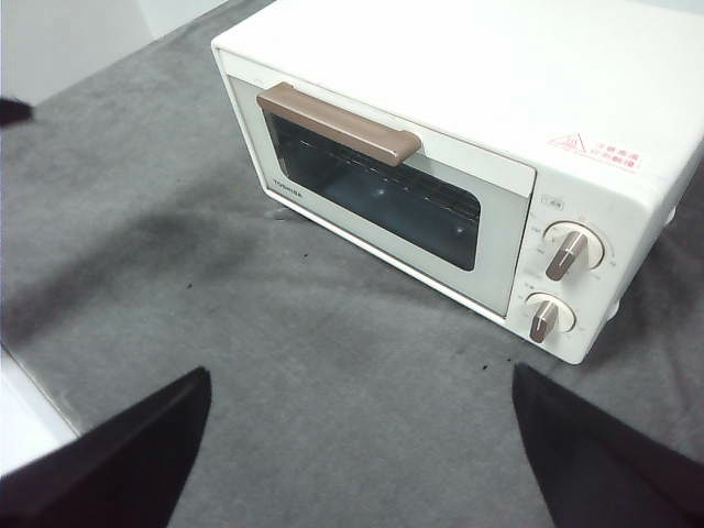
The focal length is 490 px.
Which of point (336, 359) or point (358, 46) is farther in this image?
point (336, 359)

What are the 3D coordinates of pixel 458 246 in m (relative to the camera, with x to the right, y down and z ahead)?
(0.079, -0.013, 0.400)

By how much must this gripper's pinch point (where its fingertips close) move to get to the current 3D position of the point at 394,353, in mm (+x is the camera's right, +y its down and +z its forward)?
(29, 52, 322)

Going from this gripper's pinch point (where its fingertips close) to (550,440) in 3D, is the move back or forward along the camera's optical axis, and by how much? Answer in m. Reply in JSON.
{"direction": "back", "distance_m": 0.023}

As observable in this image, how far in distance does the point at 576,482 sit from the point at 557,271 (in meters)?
0.230

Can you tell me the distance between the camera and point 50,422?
0.436m

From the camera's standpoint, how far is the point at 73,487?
7.3 cm

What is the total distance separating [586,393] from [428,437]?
0.439 feet

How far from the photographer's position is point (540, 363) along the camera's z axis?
42.4cm

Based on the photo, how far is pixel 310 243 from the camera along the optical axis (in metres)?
0.539

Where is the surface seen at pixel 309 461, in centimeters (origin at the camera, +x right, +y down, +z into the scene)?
(-4.0, 15.7, 39.3)

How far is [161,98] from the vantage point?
758 millimetres

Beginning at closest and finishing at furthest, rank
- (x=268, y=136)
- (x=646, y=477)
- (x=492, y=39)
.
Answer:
(x=646, y=477) → (x=492, y=39) → (x=268, y=136)

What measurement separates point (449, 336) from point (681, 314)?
203 mm

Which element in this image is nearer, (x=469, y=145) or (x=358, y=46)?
(x=469, y=145)

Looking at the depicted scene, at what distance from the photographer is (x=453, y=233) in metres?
0.394

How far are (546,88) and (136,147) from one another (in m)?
0.558

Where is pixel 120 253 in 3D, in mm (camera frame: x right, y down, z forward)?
(-269, -10, 558)

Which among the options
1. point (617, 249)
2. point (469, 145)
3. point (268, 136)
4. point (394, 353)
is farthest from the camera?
point (268, 136)

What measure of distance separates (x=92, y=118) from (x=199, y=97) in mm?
159

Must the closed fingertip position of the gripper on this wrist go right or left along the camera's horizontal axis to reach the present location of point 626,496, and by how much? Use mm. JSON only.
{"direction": "right", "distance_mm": 40}

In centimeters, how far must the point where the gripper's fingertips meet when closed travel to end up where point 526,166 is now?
21.4

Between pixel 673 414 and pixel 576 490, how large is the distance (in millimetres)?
366

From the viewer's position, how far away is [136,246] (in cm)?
56.3

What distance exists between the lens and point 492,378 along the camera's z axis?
1.379 feet

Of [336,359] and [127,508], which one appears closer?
[127,508]

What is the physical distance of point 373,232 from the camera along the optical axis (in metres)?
0.475
